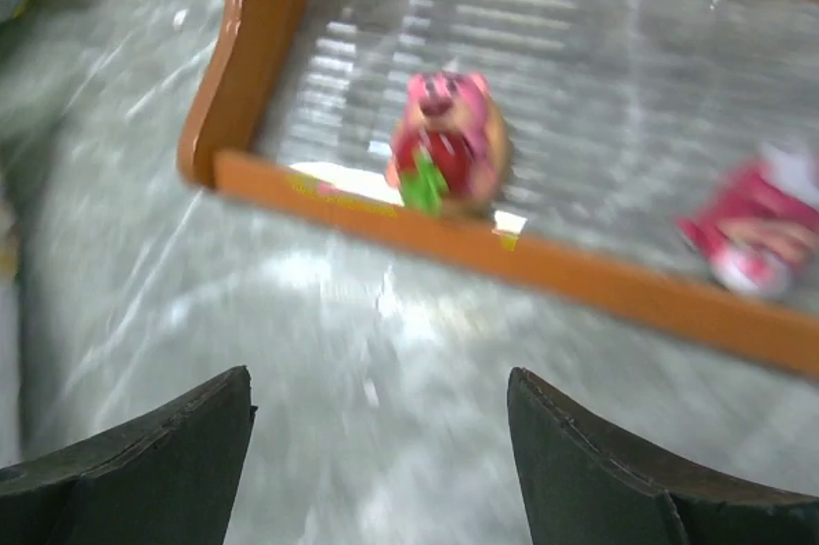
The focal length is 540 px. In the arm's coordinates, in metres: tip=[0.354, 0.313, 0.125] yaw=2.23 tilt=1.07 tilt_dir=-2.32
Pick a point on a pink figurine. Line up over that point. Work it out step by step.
Pink figurine: at (763, 228)
Where the gripper would land: (456, 393)
Gap right in the picture ≈ 0.117 m
Gap up in the picture ≈ 0.053 m
Picture right, in the arm's axes = (cos(yaw), sin(yaw)) = (cos(2.23), sin(2.23)) = (-0.612, 0.790)
Picture up, in the arm's axes = (-sin(yaw), cos(yaw)) = (-0.790, -0.612)
Move = gap right × picture right + gap up × picture up = 0.117 × (-0.612, 0.790) + 0.053 × (-0.790, -0.612) = (-0.113, 0.060) m
New position = tip + move = (0.354, 0.313) + (-0.113, 0.060) = (0.241, 0.373) m
Length of the move = √((-0.113)² + 0.060²) = 0.128 m
Lined up before moving (within 0.02 m)? 0.128 ≥ 0.02, so no
